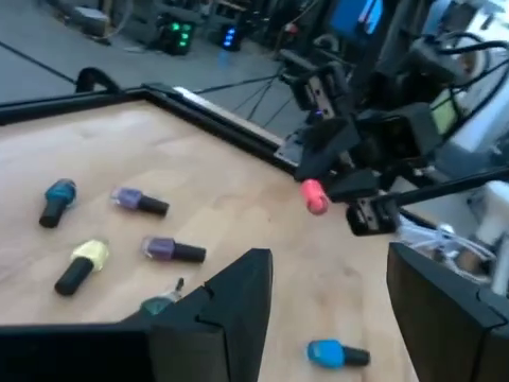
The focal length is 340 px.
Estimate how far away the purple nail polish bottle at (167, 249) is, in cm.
31.9
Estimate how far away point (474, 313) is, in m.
0.06
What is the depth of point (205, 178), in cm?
51.2
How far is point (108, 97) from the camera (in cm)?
57.5
